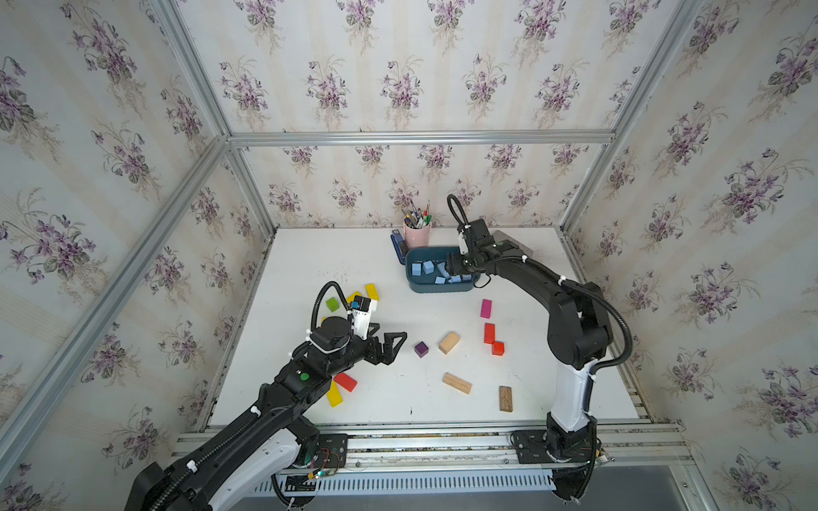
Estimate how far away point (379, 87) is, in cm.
88.2
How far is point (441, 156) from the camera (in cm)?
104.9
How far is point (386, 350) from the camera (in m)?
0.672
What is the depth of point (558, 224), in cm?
127.5
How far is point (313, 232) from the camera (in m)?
1.230
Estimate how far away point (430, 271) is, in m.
1.082
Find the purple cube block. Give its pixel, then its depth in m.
(421, 348), 0.890 m
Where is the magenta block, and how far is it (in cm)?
(486, 305), 100.2 cm
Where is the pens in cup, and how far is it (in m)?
(416, 219), 1.125 m
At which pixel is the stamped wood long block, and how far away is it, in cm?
(450, 380), 84.4 cm
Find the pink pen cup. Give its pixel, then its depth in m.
(413, 238), 1.132 m
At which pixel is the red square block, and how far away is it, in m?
(498, 348), 0.902 m
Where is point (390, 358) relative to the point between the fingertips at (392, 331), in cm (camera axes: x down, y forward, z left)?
3.5, -9.7, -0.1
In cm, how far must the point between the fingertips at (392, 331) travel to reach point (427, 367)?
19.3
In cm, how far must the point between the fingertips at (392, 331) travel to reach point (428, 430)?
26.8
